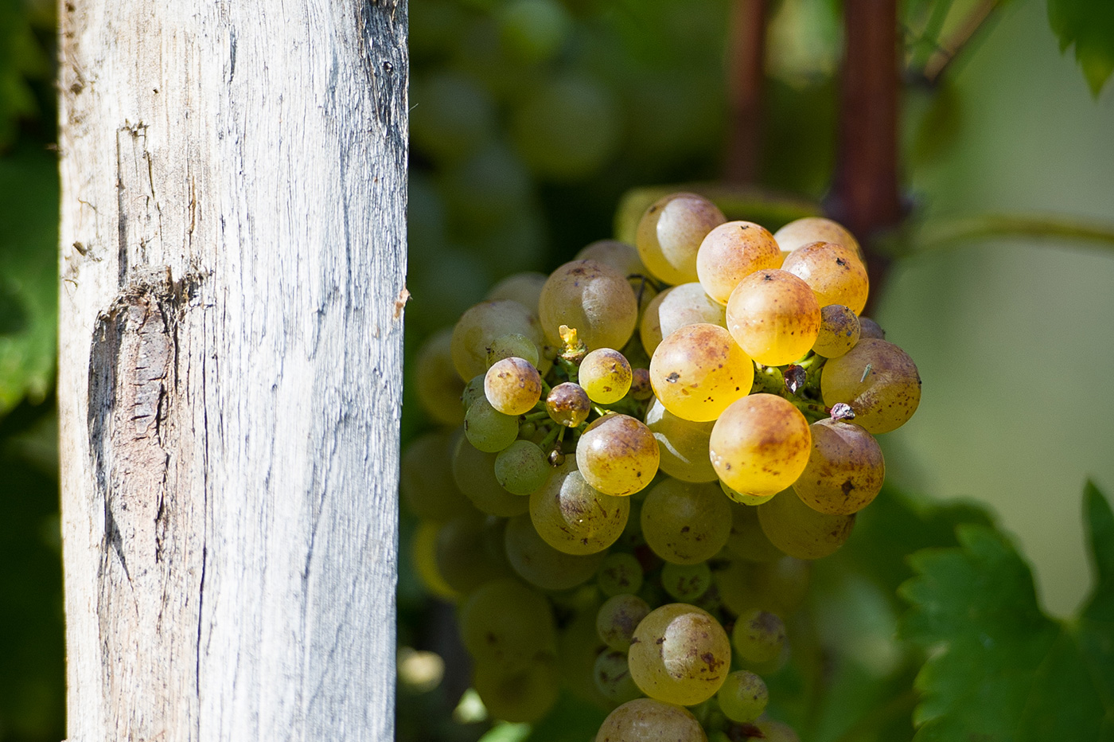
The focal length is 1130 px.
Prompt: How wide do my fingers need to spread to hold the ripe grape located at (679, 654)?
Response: 14 mm

